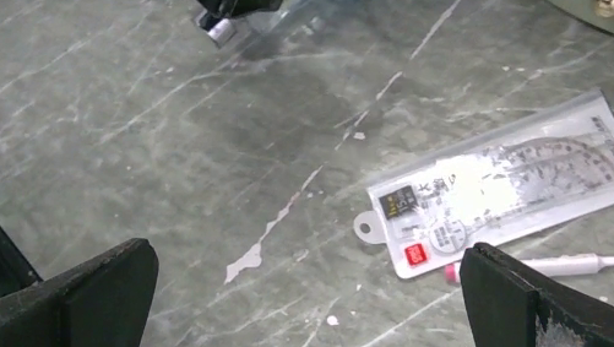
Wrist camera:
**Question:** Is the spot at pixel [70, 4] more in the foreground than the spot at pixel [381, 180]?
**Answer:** No.

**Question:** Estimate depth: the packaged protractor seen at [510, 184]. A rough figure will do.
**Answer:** Around 36 centimetres.

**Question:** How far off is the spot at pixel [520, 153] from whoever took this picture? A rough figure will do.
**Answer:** Around 36 centimetres.

